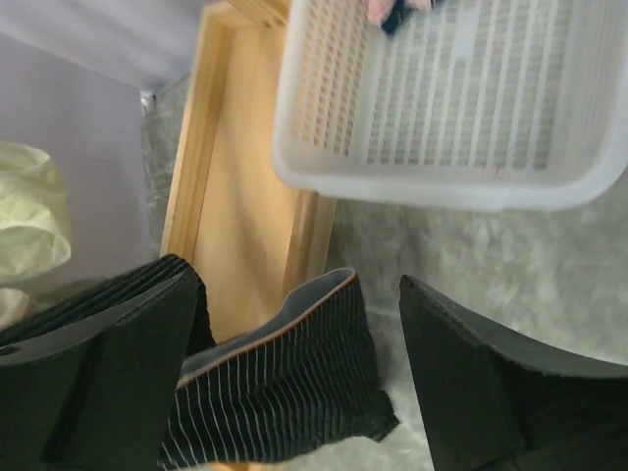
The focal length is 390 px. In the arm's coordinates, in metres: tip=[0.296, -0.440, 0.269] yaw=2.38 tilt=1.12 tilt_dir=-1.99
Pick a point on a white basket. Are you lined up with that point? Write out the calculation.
White basket: at (492, 105)
Spot straight below the gripper: (465, 288)
Offset right in the image ≈ 0.034 m
Offset up in the image ≈ 0.165 m
Image right, in the arm's axes = (cos(yaw), sin(yaw)) = (cos(2.38), sin(2.38)) = (-0.724, 0.690)
Image up, in the arm's axes = (-sin(yaw), cos(yaw)) = (-0.690, -0.724)
Move = offset right × image right + offset up × image up = 0.034 × (-0.724, 0.690) + 0.165 × (-0.690, -0.724) = (-0.138, -0.096) m
New position = tip + move = (0.296, -0.440) + (-0.138, -0.096) = (0.158, -0.536) m
Length of the move = √((-0.138)² + (-0.096)²) = 0.168 m
Lined up (within 0.02 m)? 0.168 ≥ 0.02, so no
